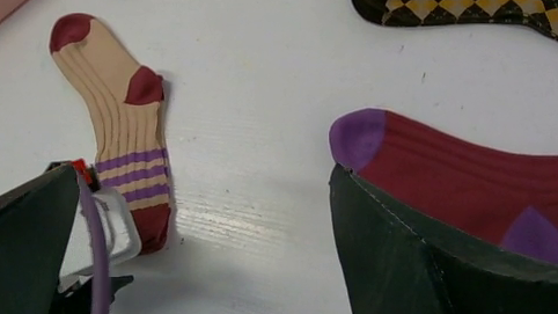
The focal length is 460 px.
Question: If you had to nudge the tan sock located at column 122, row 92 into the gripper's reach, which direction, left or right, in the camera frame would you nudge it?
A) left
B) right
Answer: B) right

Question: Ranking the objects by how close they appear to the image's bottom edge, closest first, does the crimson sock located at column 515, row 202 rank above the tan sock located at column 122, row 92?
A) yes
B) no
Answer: A) yes

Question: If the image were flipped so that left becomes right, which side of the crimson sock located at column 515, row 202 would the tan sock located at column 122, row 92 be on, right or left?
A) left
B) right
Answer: B) right

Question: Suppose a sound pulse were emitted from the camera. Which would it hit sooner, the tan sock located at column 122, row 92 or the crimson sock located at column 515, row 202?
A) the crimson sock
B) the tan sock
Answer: A) the crimson sock

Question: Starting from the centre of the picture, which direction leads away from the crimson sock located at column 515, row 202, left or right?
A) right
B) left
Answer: B) left

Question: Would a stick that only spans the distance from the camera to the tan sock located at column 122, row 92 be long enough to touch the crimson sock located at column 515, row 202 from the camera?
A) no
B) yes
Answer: B) yes

